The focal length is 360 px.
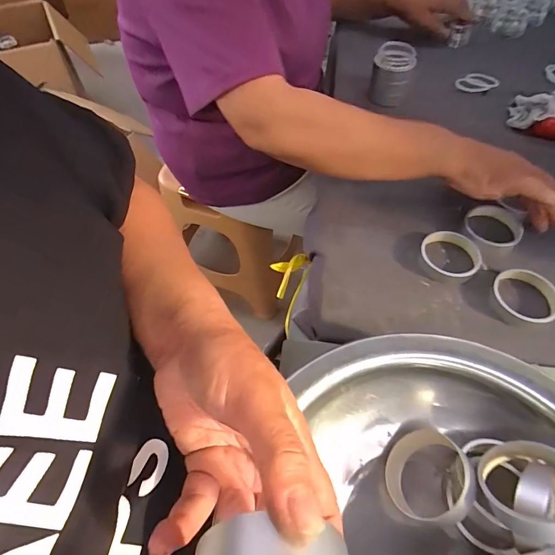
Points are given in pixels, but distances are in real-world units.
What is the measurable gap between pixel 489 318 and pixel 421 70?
15.23 inches

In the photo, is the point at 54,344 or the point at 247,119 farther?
the point at 247,119

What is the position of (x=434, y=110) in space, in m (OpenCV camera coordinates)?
(0.255, -0.269, 0.588)

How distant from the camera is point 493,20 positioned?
668 millimetres

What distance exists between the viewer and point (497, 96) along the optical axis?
577 mm

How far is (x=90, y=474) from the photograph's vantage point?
201 mm

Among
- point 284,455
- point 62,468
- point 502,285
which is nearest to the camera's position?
point 284,455

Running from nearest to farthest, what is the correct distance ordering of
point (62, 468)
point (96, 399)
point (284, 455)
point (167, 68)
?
point (284, 455) < point (62, 468) < point (96, 399) < point (167, 68)

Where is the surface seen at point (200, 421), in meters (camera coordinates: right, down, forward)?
(-0.045, 0.084, 0.206)

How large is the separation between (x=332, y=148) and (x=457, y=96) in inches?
12.27

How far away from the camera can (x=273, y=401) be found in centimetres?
16.6

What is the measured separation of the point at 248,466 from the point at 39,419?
0.114 metres

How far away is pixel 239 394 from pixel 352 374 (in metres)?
0.158

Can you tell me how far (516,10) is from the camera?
2.192 feet

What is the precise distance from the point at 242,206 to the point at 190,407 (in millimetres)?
554

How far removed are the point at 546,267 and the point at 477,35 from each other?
0.488 meters

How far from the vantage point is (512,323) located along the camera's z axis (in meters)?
0.368

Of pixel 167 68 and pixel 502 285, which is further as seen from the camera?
pixel 167 68

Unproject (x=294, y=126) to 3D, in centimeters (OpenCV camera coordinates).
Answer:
(1.9, -16.7, 40.2)

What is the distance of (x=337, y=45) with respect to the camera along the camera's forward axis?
76.5 cm

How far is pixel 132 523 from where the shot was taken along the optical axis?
10.26 inches

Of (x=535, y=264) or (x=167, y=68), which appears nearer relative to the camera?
(x=535, y=264)

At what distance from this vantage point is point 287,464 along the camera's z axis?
0.467 ft
